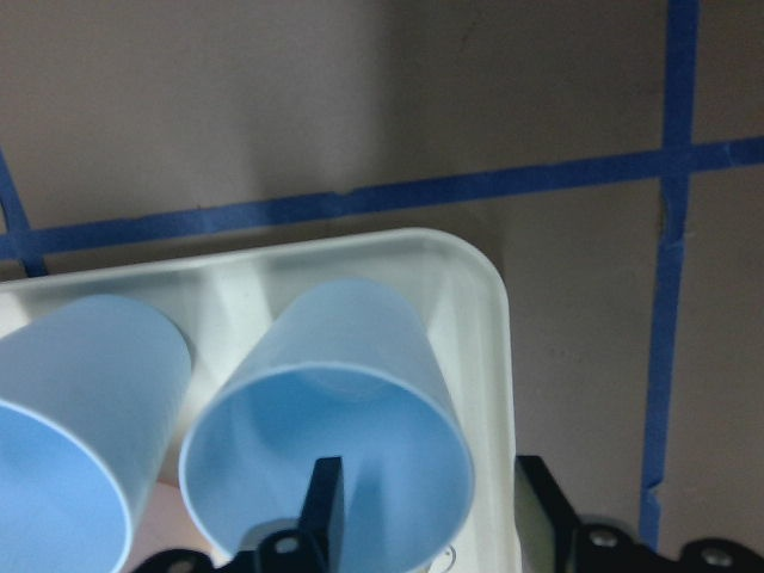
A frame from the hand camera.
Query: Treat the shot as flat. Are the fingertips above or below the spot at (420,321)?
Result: below
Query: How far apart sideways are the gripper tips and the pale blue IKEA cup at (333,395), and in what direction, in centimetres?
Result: 3.4 to the left
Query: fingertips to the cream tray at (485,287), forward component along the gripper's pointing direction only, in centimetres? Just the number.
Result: 5.4
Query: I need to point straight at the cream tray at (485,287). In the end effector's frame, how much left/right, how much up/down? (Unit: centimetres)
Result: 2.5 to the right, 5.2 up
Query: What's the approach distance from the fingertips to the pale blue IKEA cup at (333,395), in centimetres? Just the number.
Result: 6.4
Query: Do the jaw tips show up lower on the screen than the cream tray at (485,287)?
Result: yes
